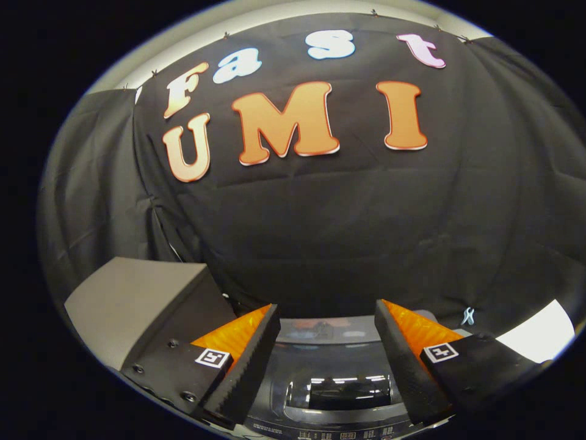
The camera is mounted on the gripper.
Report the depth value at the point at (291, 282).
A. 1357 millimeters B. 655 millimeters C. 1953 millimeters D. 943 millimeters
D.
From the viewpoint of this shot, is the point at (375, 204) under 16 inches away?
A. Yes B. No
B.
